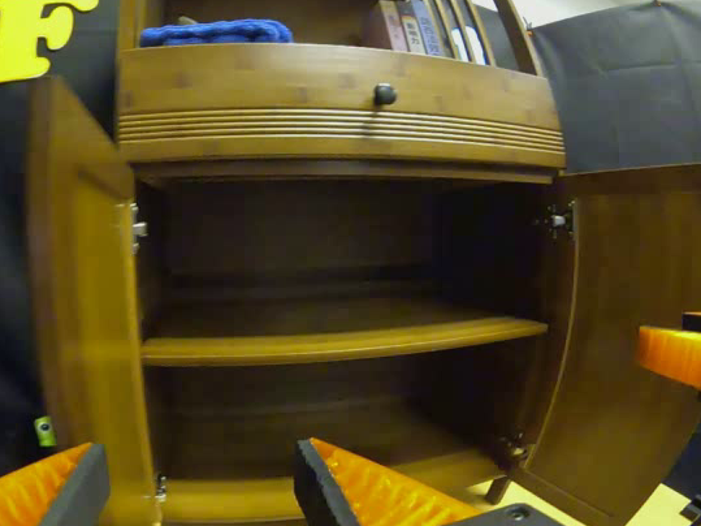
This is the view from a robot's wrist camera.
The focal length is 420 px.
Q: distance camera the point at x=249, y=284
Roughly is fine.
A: 79cm
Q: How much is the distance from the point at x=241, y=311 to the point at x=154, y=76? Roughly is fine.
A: 44cm
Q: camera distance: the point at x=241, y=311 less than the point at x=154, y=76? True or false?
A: false
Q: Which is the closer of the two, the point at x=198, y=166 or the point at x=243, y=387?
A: the point at x=198, y=166
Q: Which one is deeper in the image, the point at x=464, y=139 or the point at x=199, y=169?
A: the point at x=464, y=139
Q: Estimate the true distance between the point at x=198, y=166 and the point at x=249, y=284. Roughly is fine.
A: 42cm
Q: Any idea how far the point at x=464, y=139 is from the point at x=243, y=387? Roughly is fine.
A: 64cm
